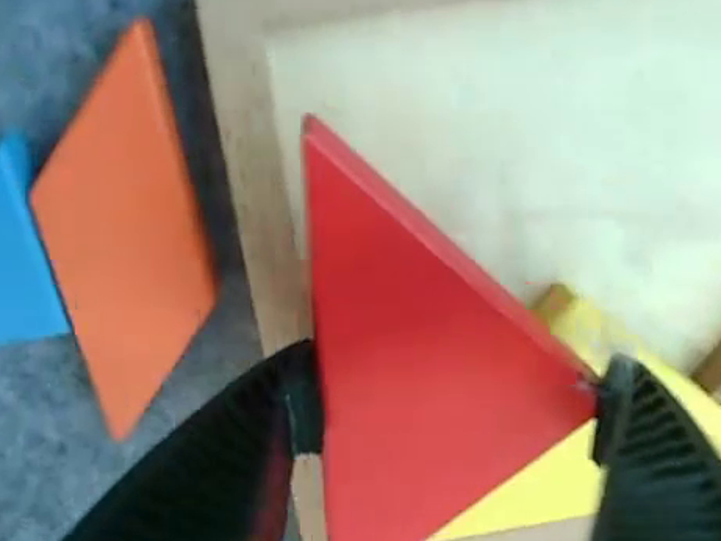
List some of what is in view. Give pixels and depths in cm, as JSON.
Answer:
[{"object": "red triangle", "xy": [413, 346], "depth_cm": 11.2}, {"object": "yellow triangle", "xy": [579, 472], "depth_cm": 14.4}]

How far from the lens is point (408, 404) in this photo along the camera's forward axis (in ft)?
0.38

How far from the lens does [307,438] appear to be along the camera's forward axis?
11.5cm

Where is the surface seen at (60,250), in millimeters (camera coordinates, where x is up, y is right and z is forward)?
(3, -50, 120)

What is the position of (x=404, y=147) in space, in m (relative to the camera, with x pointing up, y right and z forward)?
(0.022, 0.008, 0.125)

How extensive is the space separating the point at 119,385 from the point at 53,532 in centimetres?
4.5

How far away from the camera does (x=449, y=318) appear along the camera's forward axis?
0.357ft

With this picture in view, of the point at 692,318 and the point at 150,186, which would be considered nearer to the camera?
the point at 150,186

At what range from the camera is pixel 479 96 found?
4.82 inches

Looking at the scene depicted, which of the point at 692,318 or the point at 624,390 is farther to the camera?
the point at 692,318

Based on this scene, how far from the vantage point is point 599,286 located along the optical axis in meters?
0.14

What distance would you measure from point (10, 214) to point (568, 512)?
12.0 centimetres

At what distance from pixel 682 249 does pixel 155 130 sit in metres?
0.10

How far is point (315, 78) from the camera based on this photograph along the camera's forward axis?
11.9cm

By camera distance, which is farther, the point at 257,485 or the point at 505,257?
the point at 505,257

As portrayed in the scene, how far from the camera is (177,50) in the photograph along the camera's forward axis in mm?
119

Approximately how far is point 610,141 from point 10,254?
0.11 metres

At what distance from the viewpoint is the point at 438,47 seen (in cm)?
11.9
